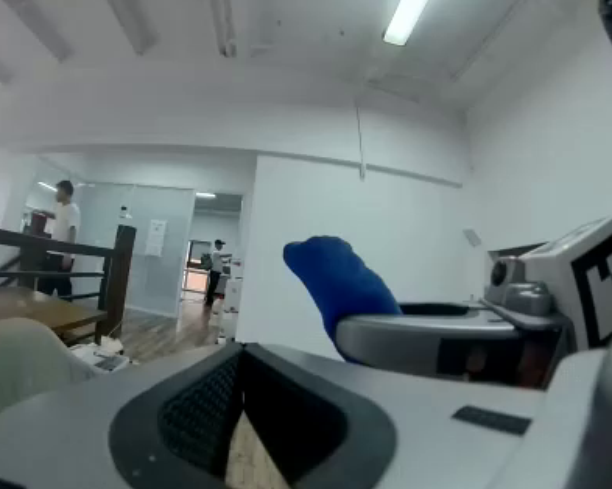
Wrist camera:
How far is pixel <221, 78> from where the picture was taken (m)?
2.117 m
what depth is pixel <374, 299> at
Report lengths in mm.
146 mm
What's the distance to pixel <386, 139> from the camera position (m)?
2.410 m
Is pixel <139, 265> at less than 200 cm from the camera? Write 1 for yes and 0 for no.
0
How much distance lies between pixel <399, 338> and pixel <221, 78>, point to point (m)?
2.876 m
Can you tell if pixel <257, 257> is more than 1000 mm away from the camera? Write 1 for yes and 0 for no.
1
